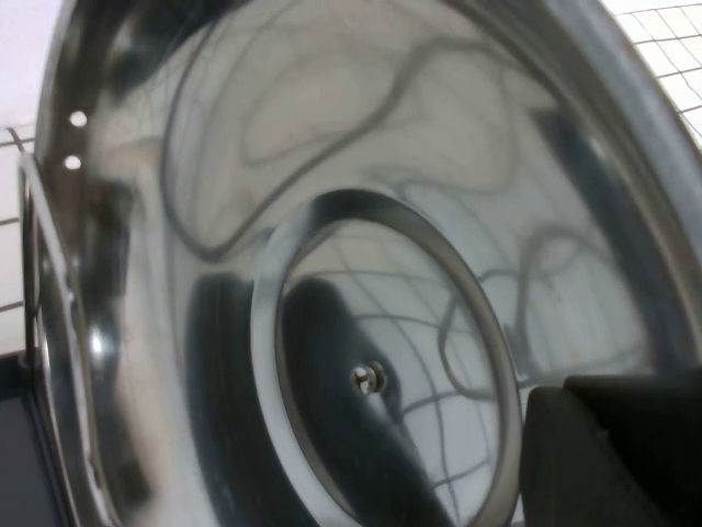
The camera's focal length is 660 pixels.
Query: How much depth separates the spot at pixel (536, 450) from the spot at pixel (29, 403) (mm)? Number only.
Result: 198
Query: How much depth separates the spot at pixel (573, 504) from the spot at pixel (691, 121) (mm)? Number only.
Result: 558
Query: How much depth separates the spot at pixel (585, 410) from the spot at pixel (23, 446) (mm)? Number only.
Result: 189
